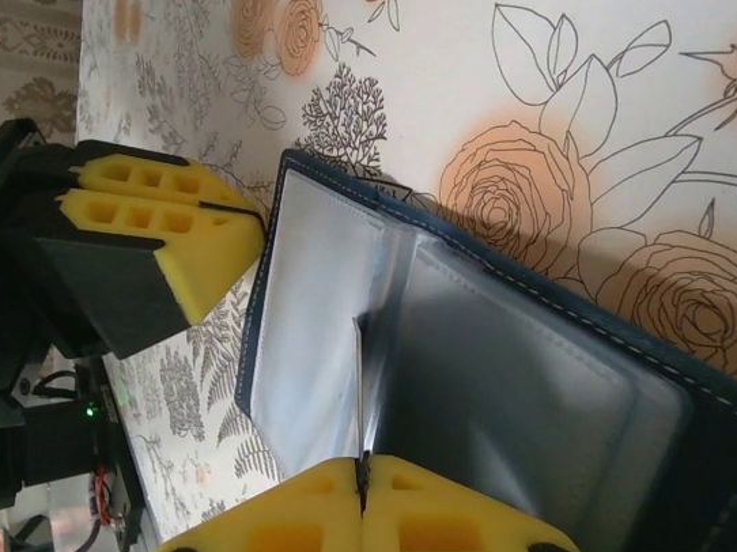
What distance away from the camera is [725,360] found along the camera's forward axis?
82 millimetres

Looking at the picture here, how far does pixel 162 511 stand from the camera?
13.22 inches

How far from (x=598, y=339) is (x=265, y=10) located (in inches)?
6.70

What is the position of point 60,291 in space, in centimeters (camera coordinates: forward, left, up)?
(17.1, 10.2, -0.5)

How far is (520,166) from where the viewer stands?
0.363 ft

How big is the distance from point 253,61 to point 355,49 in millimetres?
68

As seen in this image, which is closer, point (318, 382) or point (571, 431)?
point (571, 431)

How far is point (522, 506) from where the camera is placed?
9.9cm

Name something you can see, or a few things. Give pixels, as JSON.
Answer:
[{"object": "credit card", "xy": [359, 365]}]

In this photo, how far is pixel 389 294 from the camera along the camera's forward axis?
13.3 cm

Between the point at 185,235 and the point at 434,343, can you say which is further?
the point at 185,235

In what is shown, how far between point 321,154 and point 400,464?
0.363 ft

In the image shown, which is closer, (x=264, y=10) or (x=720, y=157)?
(x=720, y=157)

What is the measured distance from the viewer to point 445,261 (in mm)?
118

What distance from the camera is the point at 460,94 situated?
123mm

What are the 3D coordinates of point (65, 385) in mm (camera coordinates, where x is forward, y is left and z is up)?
(519, 303, -110)

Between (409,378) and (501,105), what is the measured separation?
0.211 ft

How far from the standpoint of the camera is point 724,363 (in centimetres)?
8.3
